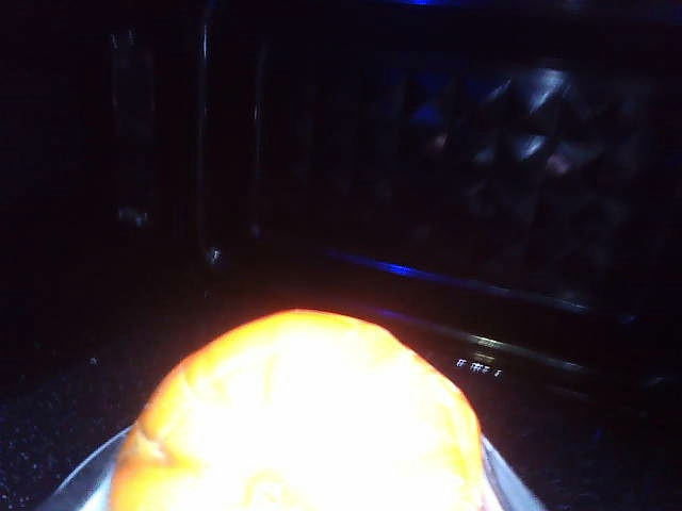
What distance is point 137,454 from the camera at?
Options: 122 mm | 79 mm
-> 79 mm
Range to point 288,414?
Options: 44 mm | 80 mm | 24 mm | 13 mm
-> 80 mm
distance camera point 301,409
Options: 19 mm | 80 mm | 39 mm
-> 80 mm
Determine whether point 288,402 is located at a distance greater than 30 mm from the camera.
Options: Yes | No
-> Yes
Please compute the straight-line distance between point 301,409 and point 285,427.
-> 4 mm
